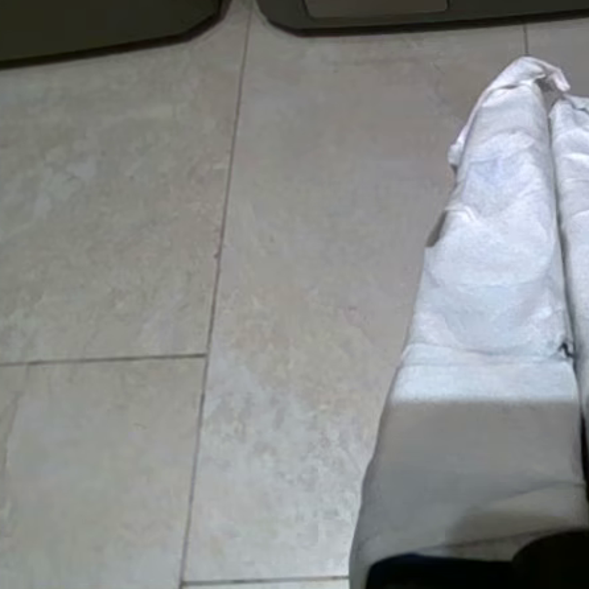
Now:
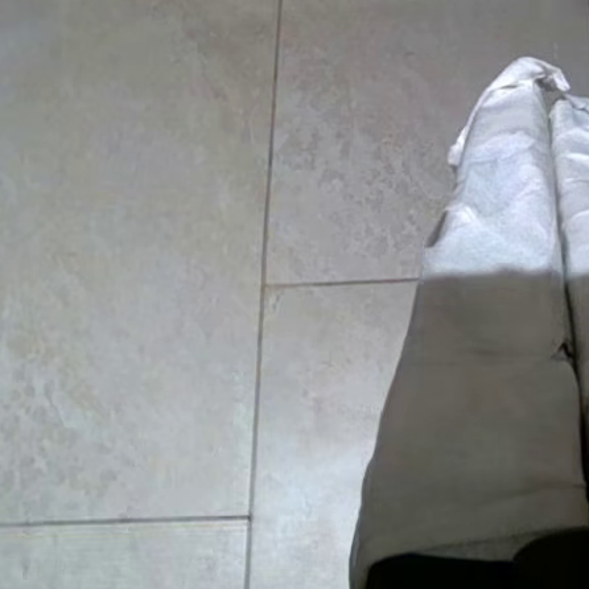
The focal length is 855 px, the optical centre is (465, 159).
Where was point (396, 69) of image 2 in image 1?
out of view
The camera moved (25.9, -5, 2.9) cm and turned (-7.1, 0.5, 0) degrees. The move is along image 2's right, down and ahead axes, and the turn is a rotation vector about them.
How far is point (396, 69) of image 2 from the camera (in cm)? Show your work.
Match in image 1: out of view, so can't triangulate
Depth ~ 87.9 cm
